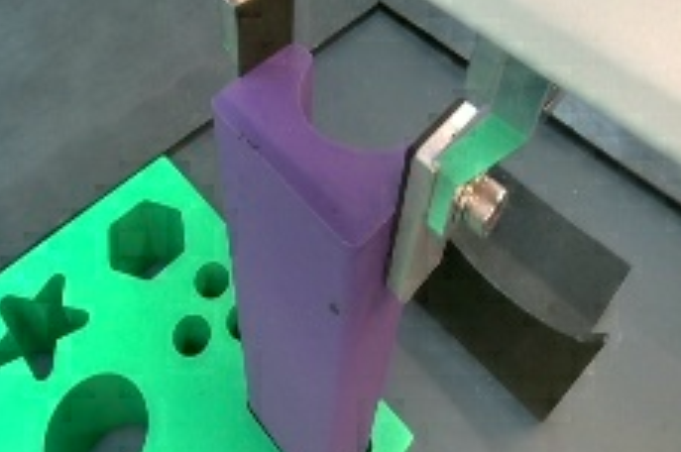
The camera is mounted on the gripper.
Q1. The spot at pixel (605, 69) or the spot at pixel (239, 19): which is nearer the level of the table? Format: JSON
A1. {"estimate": "spot at pixel (239, 19)"}

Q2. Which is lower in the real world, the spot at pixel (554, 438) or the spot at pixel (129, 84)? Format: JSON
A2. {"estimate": "spot at pixel (554, 438)"}

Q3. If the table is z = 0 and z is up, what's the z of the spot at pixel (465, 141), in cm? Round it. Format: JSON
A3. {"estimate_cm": 21}

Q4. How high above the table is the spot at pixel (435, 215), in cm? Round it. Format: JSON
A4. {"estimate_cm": 20}

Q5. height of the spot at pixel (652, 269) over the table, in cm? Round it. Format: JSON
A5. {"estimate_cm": 0}

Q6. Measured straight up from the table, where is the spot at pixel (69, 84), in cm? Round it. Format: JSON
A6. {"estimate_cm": 6}

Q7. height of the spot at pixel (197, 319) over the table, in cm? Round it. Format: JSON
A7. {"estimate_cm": 5}

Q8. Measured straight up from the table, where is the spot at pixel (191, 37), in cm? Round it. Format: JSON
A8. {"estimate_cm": 5}

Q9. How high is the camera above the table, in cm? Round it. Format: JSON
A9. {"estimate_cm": 28}

